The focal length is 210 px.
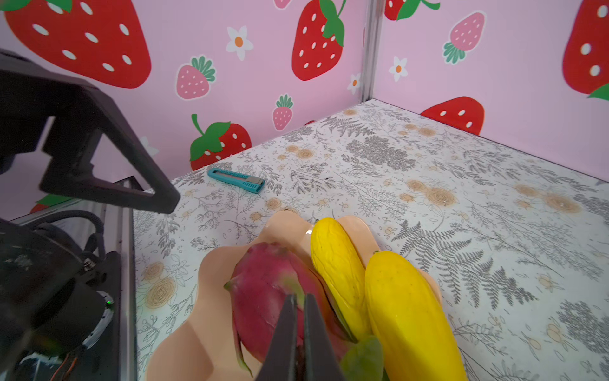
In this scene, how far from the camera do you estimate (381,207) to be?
1.196ft

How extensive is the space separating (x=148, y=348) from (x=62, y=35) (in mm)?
462

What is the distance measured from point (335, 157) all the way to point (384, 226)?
19.7cm

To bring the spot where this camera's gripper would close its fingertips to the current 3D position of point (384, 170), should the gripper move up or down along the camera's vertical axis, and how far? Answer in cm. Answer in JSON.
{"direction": "up", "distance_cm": 7.8}

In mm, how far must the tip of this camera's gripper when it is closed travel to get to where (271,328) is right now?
99

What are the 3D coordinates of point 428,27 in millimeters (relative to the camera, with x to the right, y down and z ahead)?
(317, -366, 531)

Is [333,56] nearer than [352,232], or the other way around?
[352,232]

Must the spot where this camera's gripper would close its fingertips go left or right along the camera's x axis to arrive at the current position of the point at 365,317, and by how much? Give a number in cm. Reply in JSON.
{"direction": "right", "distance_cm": 6.0}

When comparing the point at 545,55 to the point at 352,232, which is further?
the point at 545,55

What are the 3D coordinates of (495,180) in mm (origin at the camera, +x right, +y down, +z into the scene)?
(353, -6, 385)

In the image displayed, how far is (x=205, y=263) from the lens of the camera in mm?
237

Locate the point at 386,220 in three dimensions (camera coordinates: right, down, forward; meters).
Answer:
(0.137, 0.055, 0.343)

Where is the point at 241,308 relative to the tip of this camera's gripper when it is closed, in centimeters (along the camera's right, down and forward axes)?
(-5.1, 5.1, 9.2)

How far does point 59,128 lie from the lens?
11.4 cm

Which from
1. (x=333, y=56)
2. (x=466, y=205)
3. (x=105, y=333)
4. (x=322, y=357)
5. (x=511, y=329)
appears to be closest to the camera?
(x=322, y=357)

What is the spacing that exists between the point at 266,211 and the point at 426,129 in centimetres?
44.4

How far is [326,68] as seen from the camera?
630 millimetres

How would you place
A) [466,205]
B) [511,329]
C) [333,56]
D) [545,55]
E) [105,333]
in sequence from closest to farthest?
[511,329] < [105,333] < [466,205] < [545,55] < [333,56]

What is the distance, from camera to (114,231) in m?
0.377

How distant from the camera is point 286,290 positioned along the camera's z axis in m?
0.180

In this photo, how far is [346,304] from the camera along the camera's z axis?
0.662ft

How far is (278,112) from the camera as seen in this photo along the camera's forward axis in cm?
61.6

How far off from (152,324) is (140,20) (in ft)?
1.518

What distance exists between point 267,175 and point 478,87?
0.520 metres

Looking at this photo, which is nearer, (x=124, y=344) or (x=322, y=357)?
(x=322, y=357)

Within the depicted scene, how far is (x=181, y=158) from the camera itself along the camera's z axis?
20.96 inches

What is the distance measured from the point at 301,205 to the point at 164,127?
359 mm
